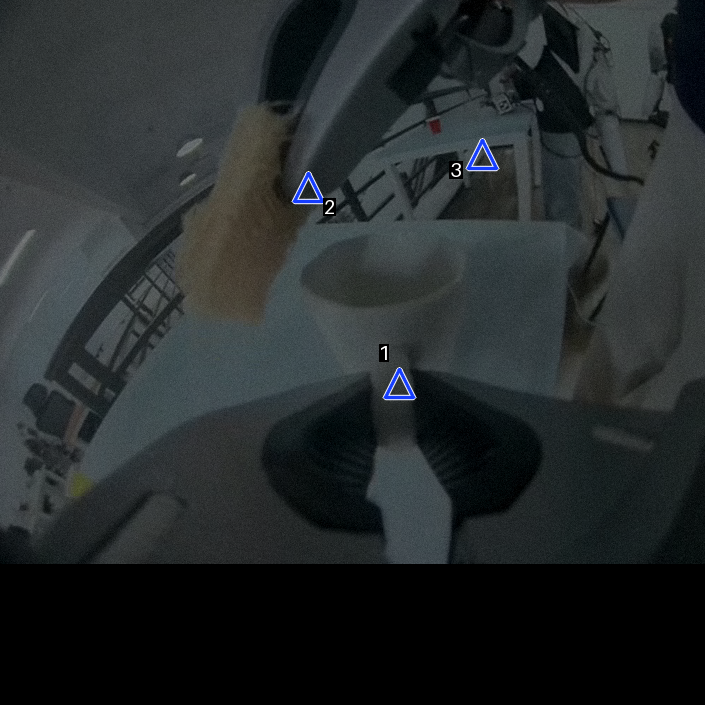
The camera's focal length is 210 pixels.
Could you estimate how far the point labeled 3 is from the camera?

~2243 millimetres

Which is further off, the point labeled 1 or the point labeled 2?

the point labeled 1

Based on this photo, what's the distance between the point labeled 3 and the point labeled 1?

~3252 millimetres

